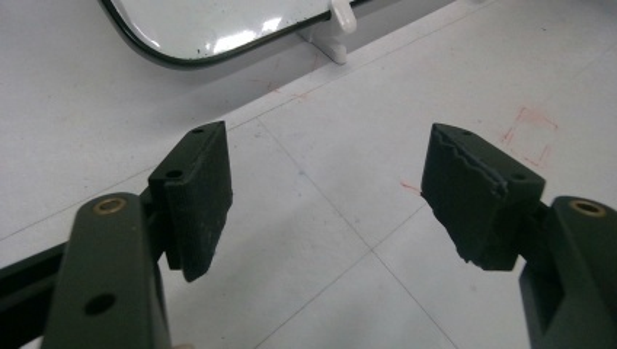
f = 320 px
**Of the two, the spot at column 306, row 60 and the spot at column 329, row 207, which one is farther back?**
the spot at column 306, row 60

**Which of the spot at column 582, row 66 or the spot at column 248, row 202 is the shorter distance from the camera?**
the spot at column 248, row 202

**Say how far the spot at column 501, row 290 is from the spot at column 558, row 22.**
about 0.263 meters

